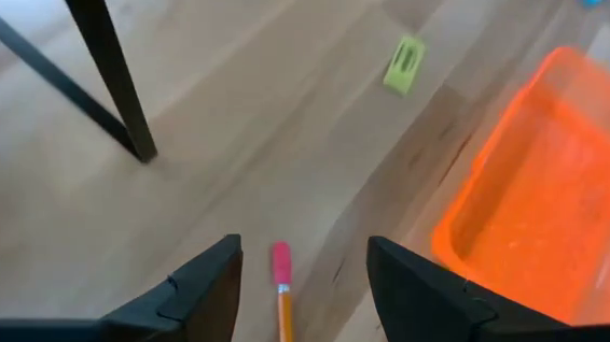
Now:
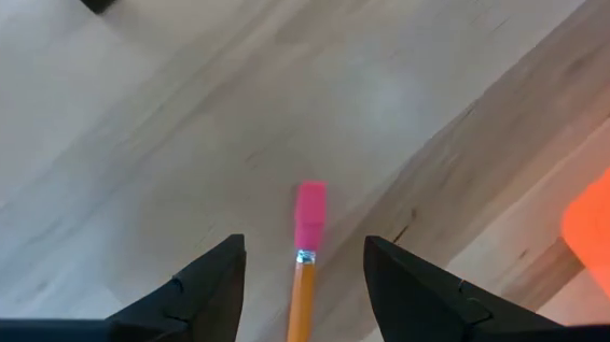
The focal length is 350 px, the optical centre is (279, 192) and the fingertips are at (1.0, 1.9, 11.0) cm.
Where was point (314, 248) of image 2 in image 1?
[288, 282]
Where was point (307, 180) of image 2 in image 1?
[278, 241]
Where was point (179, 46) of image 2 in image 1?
[193, 175]
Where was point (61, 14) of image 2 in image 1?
[122, 167]
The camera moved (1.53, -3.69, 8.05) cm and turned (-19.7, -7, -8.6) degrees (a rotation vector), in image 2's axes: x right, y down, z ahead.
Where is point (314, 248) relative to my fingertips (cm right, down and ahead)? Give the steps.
In image 1: (288, 282)
Lens distortion: small
Corrected for the turn = (288, 282) rotated by (19.7, 7, 8.6) degrees = (326, 164)
Shift in y = 164 - 248 = -84 px
Pixels from centre = 164 - 192 = -28 px
Depth = (focal length · move down - pixels from centre · move ahead) / shift = (350 · (-3.69) - (-28) · 8.05) / (-84) = (-1291.5 - (-225.4)) / (-84) = -1066.1 / (-84) = 12.7 cm
Right of the camera = (x - centre x) · depth / focal length = (314 - 279) · 12.7 / 350 = 1.3 cm
Down from the camera = (y - centre y) · depth / focal length = (248 - 192) · 12.7 / 350 = 2.0 cm
Offset = (right, down, depth) - fingertips = (1.3, 2.0, 12.7) - (1.0, 1.9, 11.0) = (0.3, 0.1, 1.7) cm
Between the fingers? no
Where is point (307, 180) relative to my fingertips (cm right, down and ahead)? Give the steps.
In image 1: (278, 241)
Lens distortion: small
Corrected for the turn = (278, 241) rotated by (19.7, 7, 8.6) degrees = (323, 122)
Shift in y = 122 - 180 = -58 px
Pixels from centre = 122 - 192 = -70 px
Depth = (focal length · move down - pixels from centre · move ahead) / shift = (350 · (-3.69) - (-70) · 8.05) / (-58) = (-1291.5 - (-563.5)) / (-58) = -728 / (-58) = 12.6 cm
Right of the camera = (x - centre x) · depth / focal length = (307 - 279) · 12.6 / 350 = 1.0 cm
Down from the camera = (y - centre y) · depth / focal length = (180 - 192) · 12.6 / 350 = -0.4 cm
Offset = (right, down, depth) - fingertips = (1.0, -0.4, 12.6) - (1.0, 1.9, 11.0) = (0.0, -2.3, 1.6) cm
Between the fingers? no
